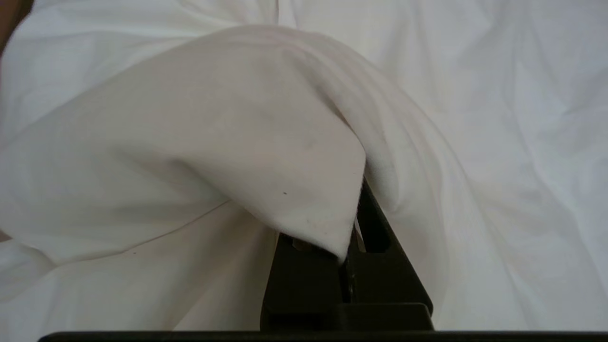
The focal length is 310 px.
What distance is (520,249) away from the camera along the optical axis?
0.202 m

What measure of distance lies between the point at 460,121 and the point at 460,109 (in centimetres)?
1.1

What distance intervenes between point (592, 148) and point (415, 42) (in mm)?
169

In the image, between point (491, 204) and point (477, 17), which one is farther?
point (477, 17)

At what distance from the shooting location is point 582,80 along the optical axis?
27.1 centimetres

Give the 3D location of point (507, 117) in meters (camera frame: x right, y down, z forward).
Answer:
(0.163, -0.045, 0.243)

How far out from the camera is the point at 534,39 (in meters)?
0.285

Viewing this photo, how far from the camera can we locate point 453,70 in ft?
0.831

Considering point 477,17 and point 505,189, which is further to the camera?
point 477,17

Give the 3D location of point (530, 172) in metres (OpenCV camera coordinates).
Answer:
(0.169, 0.000, 0.228)

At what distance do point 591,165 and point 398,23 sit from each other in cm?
19.6

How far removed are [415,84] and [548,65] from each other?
0.140 metres

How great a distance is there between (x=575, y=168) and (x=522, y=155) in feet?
0.181

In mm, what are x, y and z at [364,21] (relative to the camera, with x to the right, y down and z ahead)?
(51, -127, 257)

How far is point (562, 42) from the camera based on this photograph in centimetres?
28.6

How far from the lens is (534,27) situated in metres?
0.292

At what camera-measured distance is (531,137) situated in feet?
0.792

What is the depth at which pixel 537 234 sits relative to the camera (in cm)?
21.0

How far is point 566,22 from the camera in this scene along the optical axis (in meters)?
0.295

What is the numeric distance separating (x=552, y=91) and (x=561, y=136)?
0.043 m
